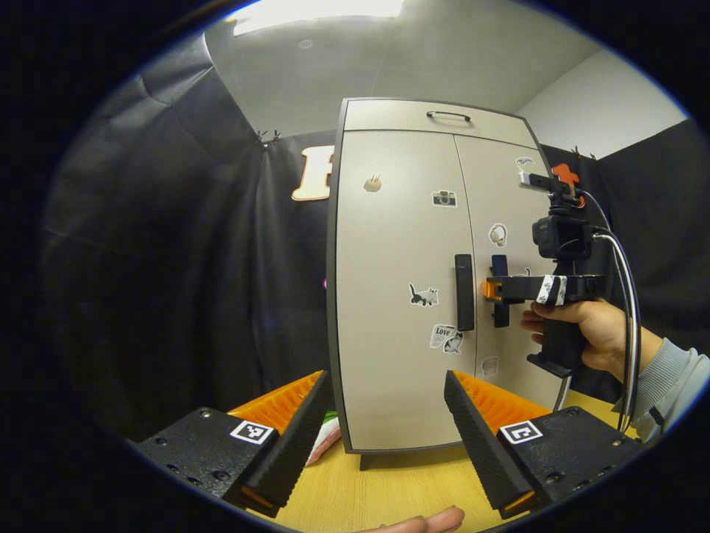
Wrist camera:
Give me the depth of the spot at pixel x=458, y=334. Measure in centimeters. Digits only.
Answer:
37
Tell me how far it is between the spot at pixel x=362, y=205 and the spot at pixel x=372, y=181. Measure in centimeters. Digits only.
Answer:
6
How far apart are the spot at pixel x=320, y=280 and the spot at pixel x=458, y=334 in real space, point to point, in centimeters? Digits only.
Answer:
57
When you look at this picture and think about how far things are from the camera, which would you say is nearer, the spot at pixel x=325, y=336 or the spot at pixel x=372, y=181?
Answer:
spot at pixel x=372, y=181
